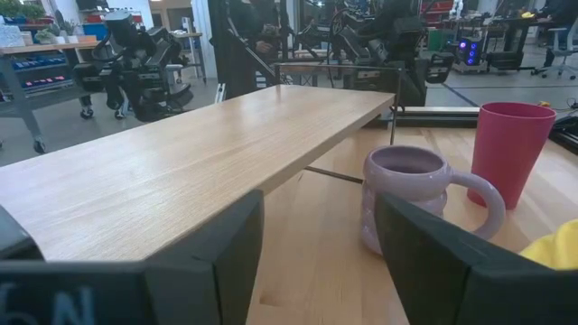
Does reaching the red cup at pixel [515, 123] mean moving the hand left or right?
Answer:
right
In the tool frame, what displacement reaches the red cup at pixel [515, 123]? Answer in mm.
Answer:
right 260mm, down 22mm, forward 246mm
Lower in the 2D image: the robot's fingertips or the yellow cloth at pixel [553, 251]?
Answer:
the yellow cloth at pixel [553, 251]
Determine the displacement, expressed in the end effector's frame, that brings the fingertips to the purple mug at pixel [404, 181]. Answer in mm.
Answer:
right 99mm, down 57mm, forward 158mm
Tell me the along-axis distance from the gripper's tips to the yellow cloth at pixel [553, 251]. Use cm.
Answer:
14.0cm
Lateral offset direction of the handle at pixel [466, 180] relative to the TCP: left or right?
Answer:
right
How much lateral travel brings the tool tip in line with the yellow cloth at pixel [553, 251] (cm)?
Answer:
right 24.8cm
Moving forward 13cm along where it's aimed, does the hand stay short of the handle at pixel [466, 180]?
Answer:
yes
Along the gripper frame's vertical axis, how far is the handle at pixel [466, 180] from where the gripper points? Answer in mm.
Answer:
down 61mm
